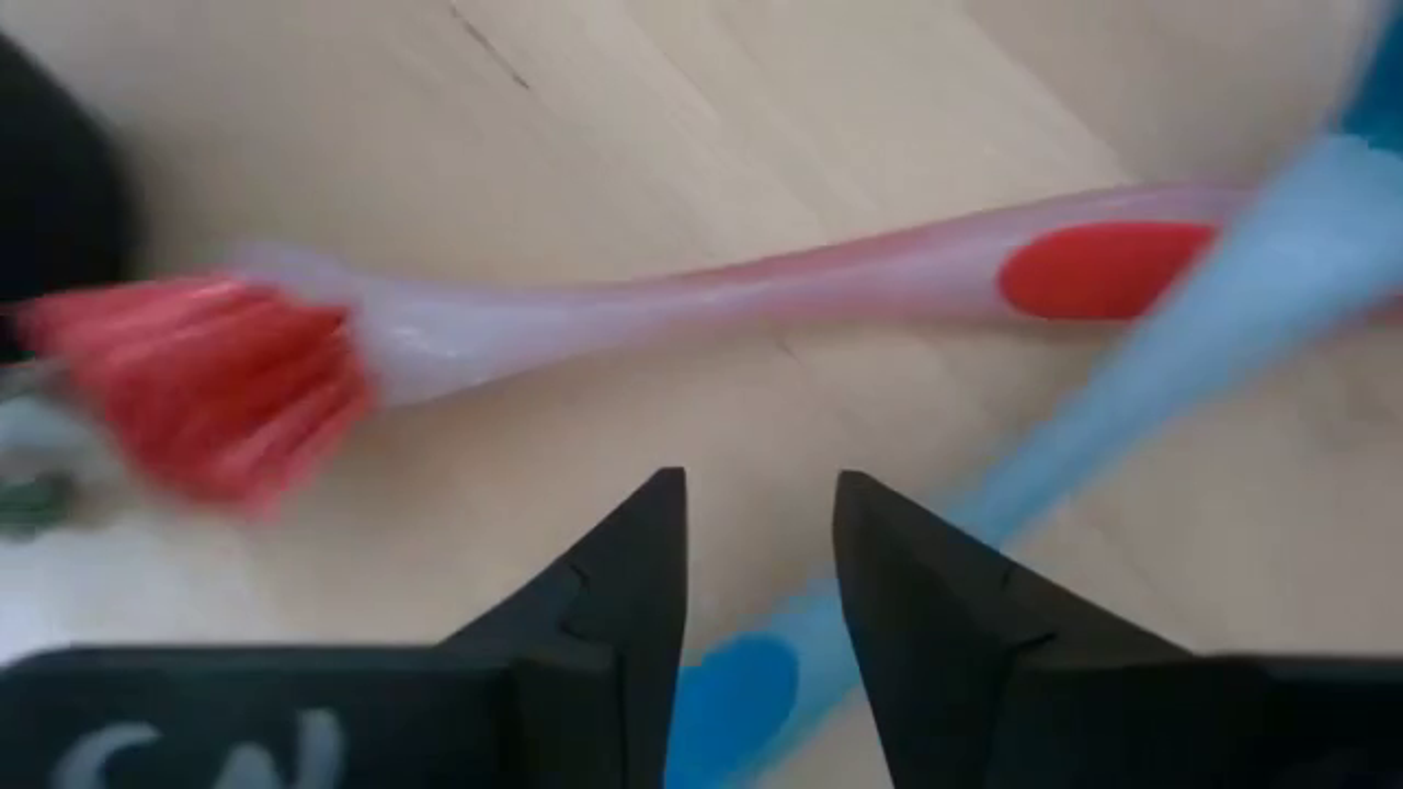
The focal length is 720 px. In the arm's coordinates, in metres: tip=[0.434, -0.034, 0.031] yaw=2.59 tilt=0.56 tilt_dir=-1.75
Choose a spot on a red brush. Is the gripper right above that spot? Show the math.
Red brush: pixel (656, 296)
Going straight down, the gripper lands at: (786, 512)
Error right in the image ≈ -0.023 m
Error up in the image ≈ 0.042 m
Image right, in the arm's axes = (cos(yaw), sin(yaw)) = (cos(2.59), sin(2.59)) = (-0.852, 0.524)
Image up, in the arm's axes = (-sin(yaw), cos(yaw)) = (-0.524, -0.852)
Move = error right × image right + error up × image up = -0.023 × (-0.852, 0.524) + 0.042 × (-0.524, -0.852) = (-0.002, -0.048) m
Target = tip + move = (0.434, -0.034) + (-0.002, -0.048) = (0.432, -0.082) m
Distance to move = √((-0.002)² + (-0.048)²) = 0.048 m
Lined up (within 0.02 m)? 0.048 ≥ 0.02, so no
